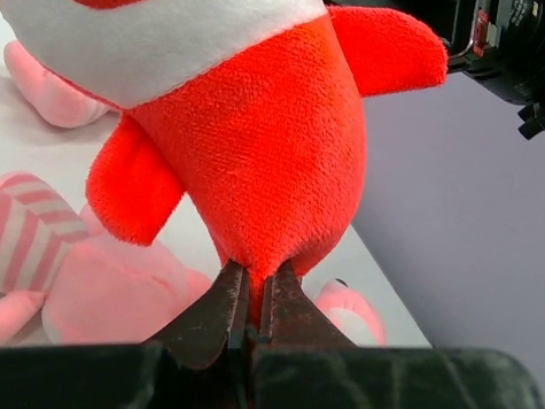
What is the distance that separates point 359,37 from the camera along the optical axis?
142mm

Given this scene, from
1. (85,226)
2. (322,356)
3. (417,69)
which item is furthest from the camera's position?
(85,226)

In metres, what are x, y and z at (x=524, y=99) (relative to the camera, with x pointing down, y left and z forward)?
(-0.063, -0.153, 0.268)

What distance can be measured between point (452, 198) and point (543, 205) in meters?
0.124

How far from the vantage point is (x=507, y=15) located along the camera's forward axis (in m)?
0.203

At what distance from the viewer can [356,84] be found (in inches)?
5.79

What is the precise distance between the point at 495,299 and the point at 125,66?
2.246 ft

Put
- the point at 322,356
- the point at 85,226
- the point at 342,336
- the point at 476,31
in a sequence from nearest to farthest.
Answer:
the point at 322,356 → the point at 342,336 → the point at 476,31 → the point at 85,226

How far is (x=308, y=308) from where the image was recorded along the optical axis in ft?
0.313

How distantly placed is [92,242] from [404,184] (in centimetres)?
53.4

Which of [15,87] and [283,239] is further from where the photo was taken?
[15,87]

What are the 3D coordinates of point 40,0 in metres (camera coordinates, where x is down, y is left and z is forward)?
(-0.054, 0.061, 0.120)

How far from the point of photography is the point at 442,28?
191mm

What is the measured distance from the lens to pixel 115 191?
0.129 metres

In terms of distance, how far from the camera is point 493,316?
0.669 metres

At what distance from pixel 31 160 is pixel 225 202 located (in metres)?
0.372

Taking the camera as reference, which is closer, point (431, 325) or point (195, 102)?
point (195, 102)

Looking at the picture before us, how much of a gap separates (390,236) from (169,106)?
2.215 feet

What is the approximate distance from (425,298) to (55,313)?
0.584 meters

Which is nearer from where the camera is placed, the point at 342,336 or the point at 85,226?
the point at 342,336

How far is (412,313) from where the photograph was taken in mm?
744

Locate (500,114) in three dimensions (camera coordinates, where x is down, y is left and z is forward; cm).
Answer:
(-13.0, -32.9, 64.1)

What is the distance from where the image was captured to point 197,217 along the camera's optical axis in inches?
20.62
